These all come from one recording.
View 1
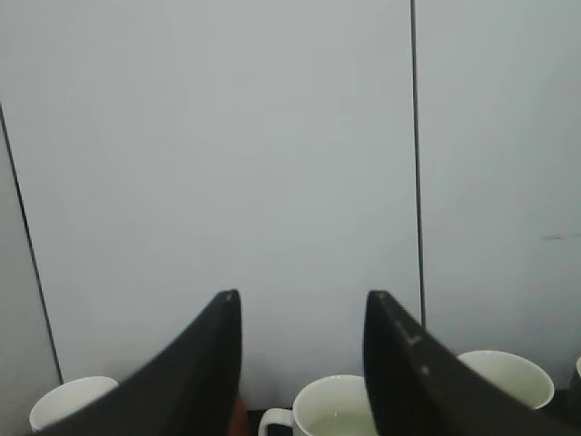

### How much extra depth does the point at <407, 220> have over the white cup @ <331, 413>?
2.6 inches

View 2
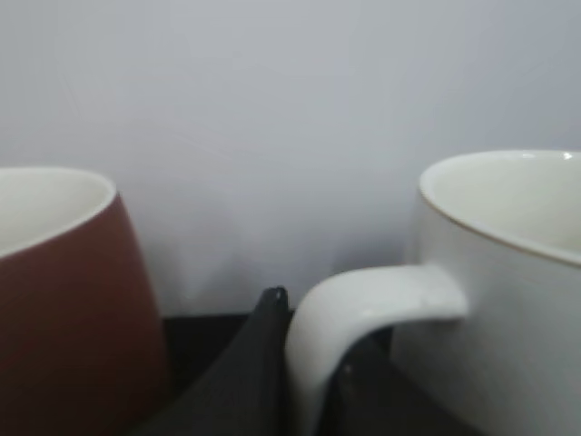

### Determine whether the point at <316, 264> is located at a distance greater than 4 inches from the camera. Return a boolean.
true

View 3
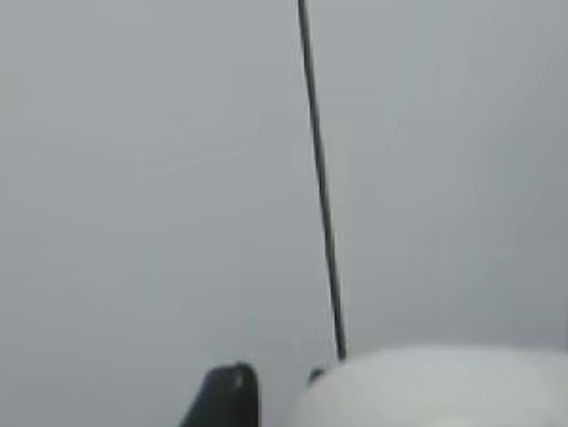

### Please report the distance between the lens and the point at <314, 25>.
16.5 inches

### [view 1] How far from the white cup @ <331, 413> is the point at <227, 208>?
8.4 inches

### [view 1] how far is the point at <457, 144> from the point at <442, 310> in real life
7.0 inches

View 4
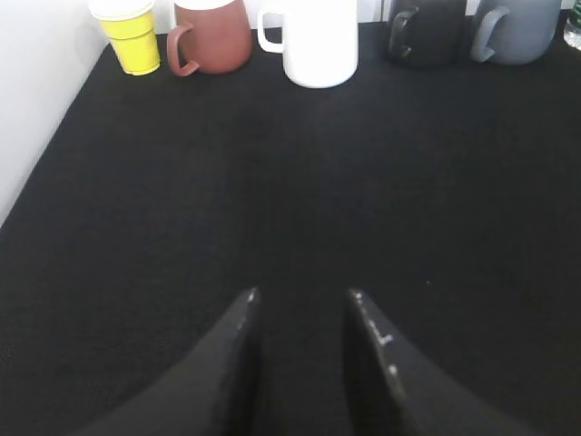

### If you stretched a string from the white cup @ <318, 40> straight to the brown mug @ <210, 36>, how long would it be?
5.1 inches

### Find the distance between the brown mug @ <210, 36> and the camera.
20.5 inches

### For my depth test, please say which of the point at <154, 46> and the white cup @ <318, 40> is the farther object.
the point at <154, 46>

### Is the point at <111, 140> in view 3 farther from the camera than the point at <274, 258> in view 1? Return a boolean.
false

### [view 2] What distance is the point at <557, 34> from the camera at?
7.5 inches

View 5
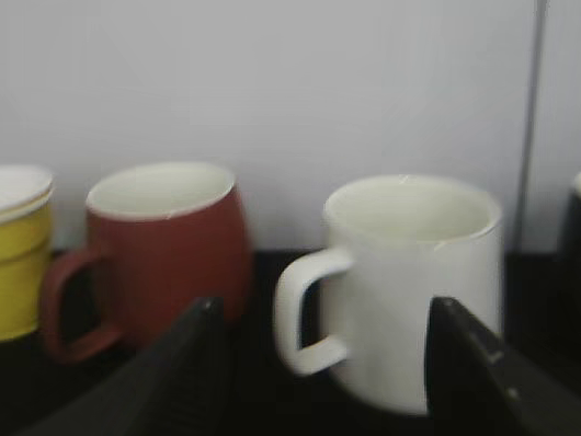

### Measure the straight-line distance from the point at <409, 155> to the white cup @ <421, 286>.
7.1 inches

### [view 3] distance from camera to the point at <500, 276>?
18.3 inches

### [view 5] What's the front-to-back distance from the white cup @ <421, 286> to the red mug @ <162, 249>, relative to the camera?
2.0 inches

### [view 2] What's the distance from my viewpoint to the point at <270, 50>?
7.3 inches

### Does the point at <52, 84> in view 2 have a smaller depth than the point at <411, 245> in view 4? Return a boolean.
true

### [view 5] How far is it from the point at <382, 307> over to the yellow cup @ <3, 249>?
8.0 inches

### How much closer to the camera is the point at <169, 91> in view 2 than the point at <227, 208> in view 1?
10.4 inches

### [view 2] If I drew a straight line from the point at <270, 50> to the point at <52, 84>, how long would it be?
3.6 inches

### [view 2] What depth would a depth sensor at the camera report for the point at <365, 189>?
8.3 inches

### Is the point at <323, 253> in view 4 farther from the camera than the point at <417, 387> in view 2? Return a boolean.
true

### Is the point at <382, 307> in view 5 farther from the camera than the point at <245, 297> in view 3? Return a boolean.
false

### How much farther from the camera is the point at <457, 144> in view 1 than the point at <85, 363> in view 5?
5.9 inches

